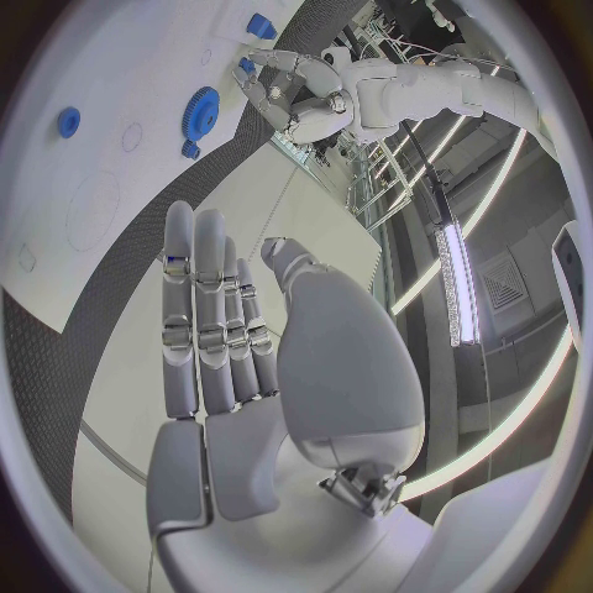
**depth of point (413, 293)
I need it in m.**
The camera sees point (413, 293) at a depth of 1.61 m.

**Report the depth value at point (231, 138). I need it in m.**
Point (231, 138) is at a depth of 0.29 m.

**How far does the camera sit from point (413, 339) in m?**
The camera is separated from point (413, 339) by 1.80 m.

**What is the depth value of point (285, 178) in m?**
From the look of it, point (285, 178) is 1.00 m from the camera.

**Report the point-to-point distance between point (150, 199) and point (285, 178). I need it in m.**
Point (150, 199) and point (285, 178) sit about 1.01 m from each other.

